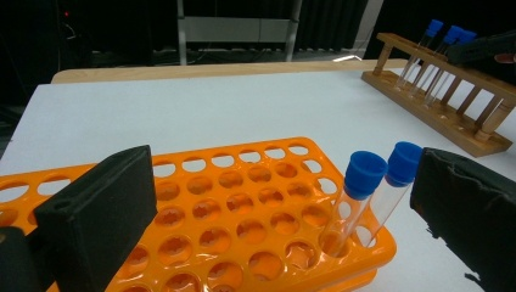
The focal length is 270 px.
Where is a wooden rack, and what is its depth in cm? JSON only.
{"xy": [470, 133], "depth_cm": 36.3}
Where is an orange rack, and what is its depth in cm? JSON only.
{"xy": [246, 195], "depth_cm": 18.3}
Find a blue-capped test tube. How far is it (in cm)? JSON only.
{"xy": [454, 33], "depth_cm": 36.3}
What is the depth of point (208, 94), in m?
0.389
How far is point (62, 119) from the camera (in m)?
0.301
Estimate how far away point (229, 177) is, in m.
0.198
